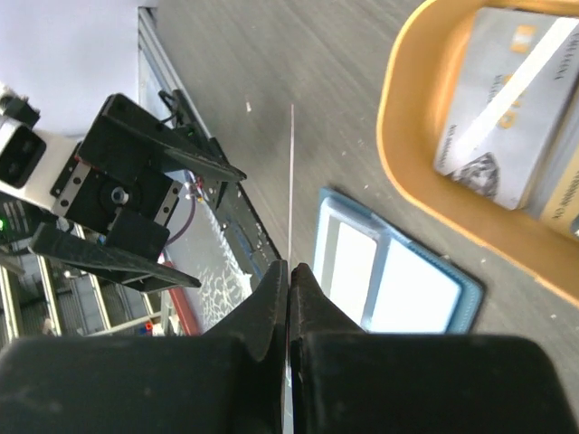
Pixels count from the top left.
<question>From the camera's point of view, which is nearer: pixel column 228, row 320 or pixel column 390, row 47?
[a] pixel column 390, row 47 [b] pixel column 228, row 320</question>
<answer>b</answer>
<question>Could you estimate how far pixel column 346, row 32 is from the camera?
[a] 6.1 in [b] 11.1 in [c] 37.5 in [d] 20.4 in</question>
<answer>b</answer>
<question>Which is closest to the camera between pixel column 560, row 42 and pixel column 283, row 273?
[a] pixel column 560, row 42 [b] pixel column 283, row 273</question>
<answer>b</answer>
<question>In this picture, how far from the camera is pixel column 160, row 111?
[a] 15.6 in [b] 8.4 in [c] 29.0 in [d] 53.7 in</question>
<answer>c</answer>
